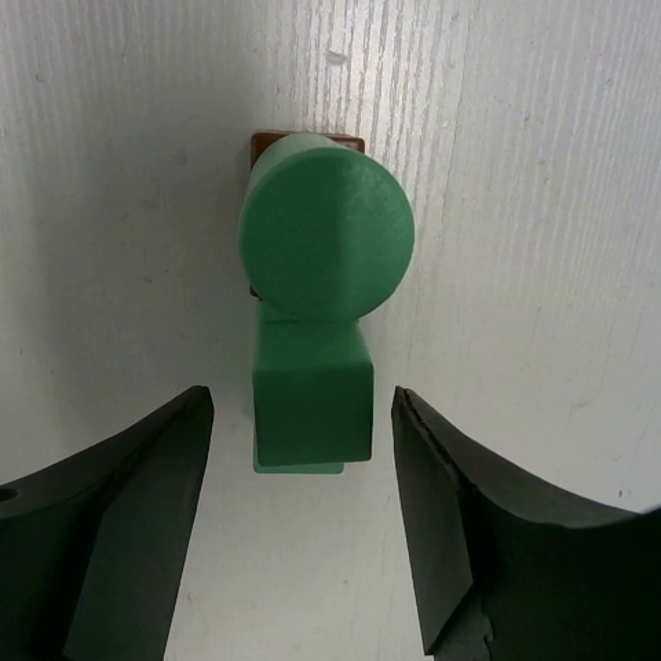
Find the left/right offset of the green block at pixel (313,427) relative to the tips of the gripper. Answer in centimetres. Right by 0.4 centimeters
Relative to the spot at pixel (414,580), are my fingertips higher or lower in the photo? Higher
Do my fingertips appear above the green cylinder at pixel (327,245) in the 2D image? No
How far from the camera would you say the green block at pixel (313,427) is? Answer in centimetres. 13.3 centimeters
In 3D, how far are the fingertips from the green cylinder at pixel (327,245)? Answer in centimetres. 7.0 centimeters
